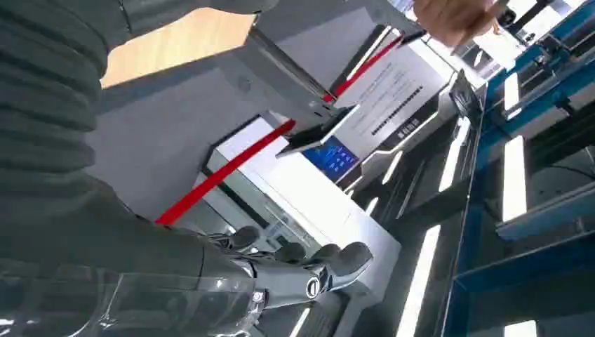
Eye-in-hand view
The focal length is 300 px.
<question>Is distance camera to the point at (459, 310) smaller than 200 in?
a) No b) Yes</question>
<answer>b) Yes</answer>
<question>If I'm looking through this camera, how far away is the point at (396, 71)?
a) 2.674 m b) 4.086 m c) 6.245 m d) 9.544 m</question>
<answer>c) 6.245 m</answer>
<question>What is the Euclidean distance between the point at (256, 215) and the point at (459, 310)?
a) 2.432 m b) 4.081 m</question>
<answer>a) 2.432 m</answer>
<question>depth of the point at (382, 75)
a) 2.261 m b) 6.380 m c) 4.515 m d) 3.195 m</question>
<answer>b) 6.380 m</answer>
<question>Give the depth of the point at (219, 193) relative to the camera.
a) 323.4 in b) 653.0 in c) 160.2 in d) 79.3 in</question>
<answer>c) 160.2 in</answer>
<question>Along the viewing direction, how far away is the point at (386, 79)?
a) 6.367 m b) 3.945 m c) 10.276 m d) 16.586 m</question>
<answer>a) 6.367 m</answer>
